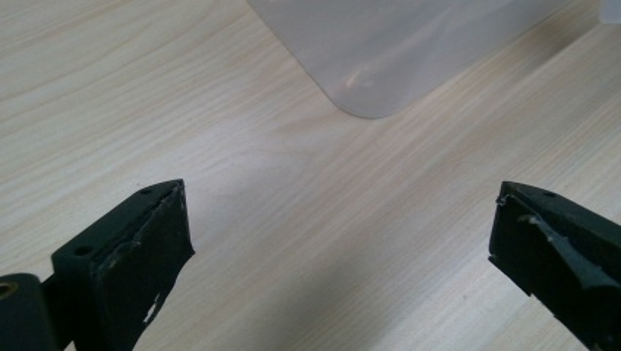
distance camera the point at (x=314, y=313)
A rough figure will do.
About 15 centimeters.
What depth would a depth sensor at the camera report for the point at (x=25, y=108)? A rough figure will do.
About 19 centimeters.
Checking: how far is the point at (x=182, y=72) from the point at (x=107, y=185)? A rough figure will do.
About 8 centimeters.
From where this photo was taken, how far away is the point at (x=230, y=174)? A rough figure will do.
About 18 centimeters.
